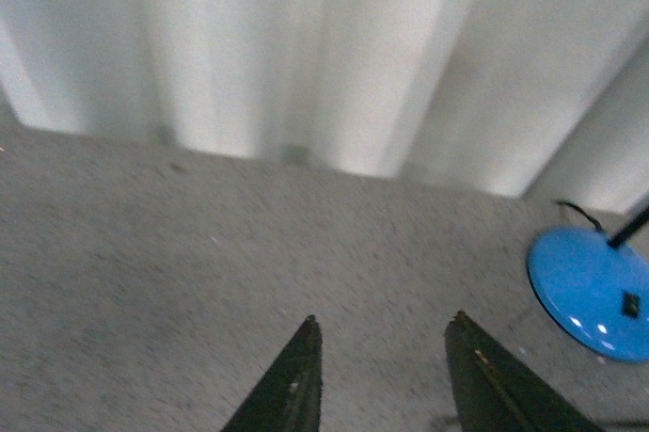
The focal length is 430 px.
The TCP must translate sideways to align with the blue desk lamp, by 22.1 cm to the right.
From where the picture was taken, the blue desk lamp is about 37.6 cm away.
